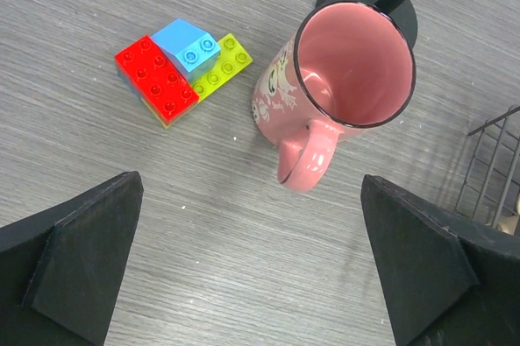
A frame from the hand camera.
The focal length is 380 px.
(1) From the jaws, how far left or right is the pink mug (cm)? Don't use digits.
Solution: Right seven centimetres
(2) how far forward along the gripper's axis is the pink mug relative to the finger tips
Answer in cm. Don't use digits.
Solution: Seventeen centimetres
